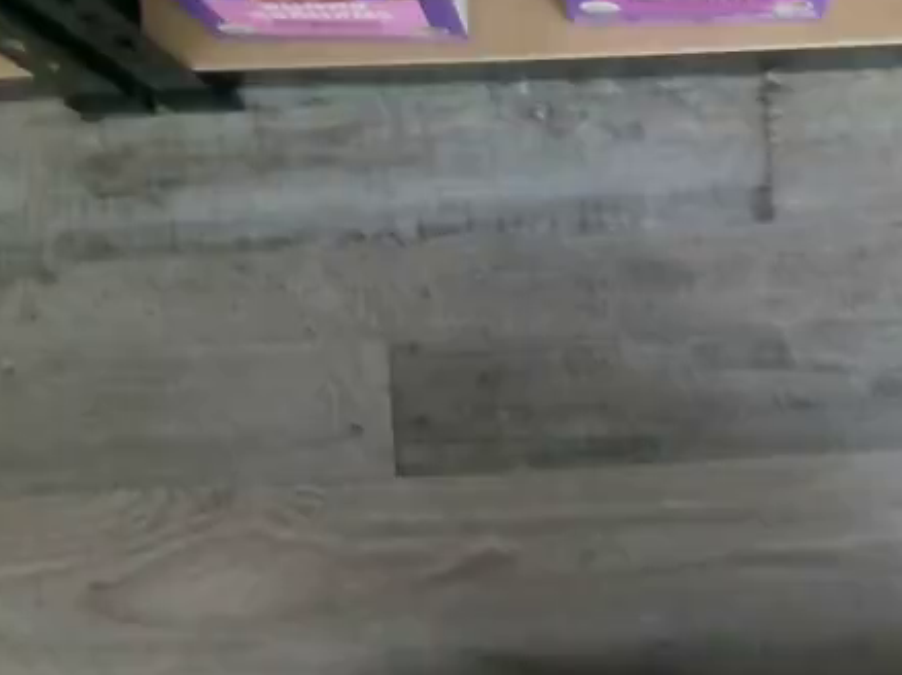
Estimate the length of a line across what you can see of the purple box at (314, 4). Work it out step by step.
Physical size ≈ 14.1 cm
Edge pixels: (180, 4), (466, 4)
Size in pixels = 466 − 180 = 286 px
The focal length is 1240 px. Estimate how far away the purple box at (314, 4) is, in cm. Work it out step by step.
Distance from the camera = focal length × physical size ÷ size in pixels = 1240 × 14.1 ÷ 286 = 61.1 cm
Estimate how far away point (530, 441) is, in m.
0.765
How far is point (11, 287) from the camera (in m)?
0.775
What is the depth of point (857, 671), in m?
0.760
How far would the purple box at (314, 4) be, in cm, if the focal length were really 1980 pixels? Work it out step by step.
Distance from the camera = focal length × physical size ÷ size in pixels = 1980 × 14.1 ÷ 286 = 97.6 cm
